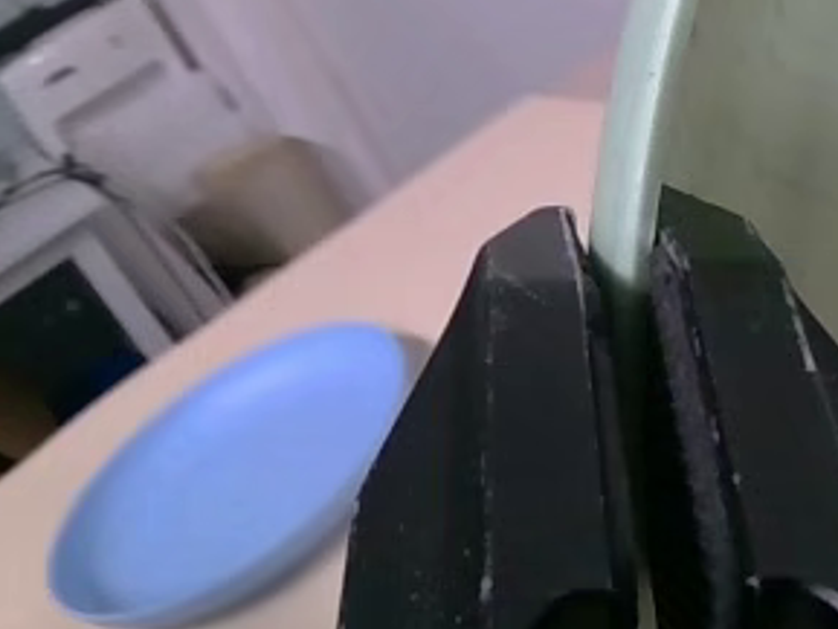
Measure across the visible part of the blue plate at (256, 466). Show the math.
True size ~ 20.9 cm
Edges: (76, 614), (404, 346)
Size in pixels = sqrt((404 - 76)**2 + (614 - 346)**2) = 424 px
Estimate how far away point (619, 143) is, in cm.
8.3
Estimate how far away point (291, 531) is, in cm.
50.4
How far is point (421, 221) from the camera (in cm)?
80.4
